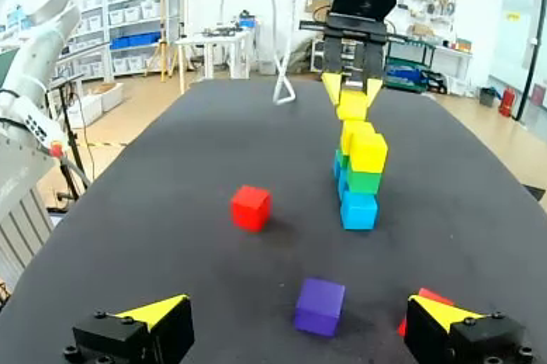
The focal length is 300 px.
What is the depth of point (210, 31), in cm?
249.3
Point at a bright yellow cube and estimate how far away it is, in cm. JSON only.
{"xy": [352, 108], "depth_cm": 32.3}
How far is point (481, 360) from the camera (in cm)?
6.2
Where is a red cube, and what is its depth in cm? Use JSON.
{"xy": [249, 203], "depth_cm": 28.0}
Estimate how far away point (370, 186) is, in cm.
29.3
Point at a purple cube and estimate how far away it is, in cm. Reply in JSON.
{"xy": [318, 311], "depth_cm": 18.9}
